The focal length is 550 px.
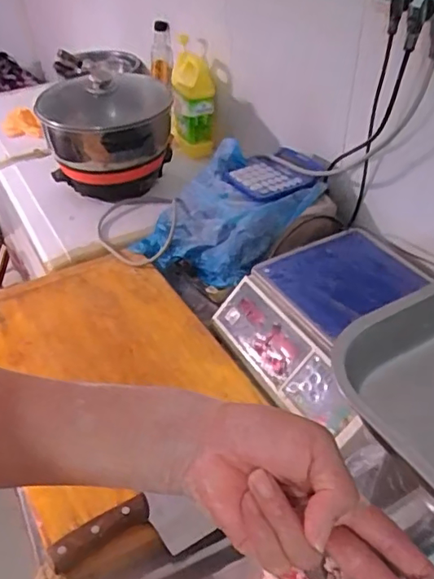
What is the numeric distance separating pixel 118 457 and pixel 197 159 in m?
1.166

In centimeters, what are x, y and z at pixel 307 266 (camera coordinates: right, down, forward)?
(15.2, -3.6, 94.1)

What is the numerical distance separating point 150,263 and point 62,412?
74.6cm

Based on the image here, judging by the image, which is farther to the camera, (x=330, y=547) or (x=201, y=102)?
(x=201, y=102)

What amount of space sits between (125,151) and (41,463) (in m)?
0.891

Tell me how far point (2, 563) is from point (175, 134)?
4.403ft

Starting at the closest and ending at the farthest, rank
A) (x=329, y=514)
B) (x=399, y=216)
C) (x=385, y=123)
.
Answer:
(x=329, y=514) → (x=385, y=123) → (x=399, y=216)

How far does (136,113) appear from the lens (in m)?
1.325

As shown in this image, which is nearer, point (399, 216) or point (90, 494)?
point (90, 494)

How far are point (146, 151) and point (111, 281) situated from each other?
0.310 meters

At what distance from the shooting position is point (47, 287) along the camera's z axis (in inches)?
40.32

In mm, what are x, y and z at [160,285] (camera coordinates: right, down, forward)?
(-104, -6, 1007)

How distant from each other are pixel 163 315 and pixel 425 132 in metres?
0.496

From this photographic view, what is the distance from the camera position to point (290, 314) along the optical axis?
0.867 m

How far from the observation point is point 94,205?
1292 millimetres

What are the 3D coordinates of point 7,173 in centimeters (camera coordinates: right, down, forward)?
(-53.5, -29.2, 140.2)

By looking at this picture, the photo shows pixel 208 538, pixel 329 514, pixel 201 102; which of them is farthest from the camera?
pixel 201 102

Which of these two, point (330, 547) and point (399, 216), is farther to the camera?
point (399, 216)

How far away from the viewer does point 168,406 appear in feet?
1.156

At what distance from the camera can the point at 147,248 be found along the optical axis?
43.27 inches

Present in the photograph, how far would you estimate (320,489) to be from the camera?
314 millimetres

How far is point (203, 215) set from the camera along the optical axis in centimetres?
103.8

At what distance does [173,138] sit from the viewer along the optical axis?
4.780ft
